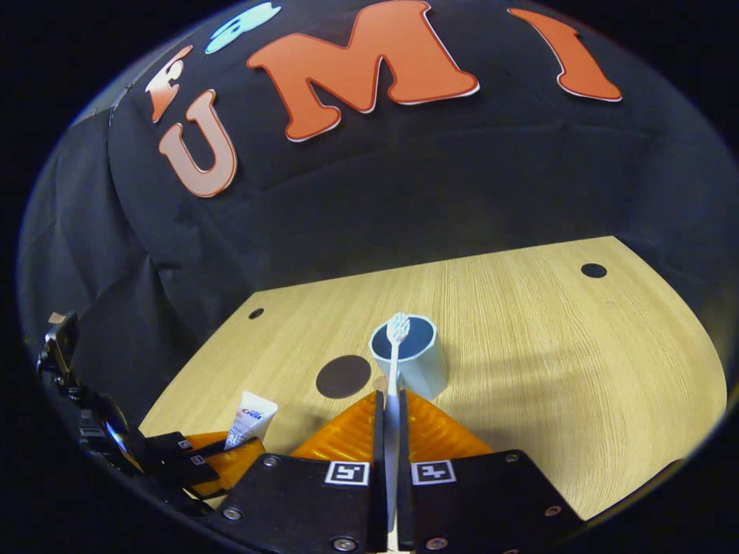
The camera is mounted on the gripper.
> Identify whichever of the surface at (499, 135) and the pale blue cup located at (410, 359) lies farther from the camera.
surface at (499, 135)
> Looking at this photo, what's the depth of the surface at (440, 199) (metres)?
0.449
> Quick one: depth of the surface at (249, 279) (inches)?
27.2
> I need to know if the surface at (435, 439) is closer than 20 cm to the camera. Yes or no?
Yes.
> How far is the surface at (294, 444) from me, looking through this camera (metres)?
0.232
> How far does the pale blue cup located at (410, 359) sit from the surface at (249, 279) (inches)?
24.8
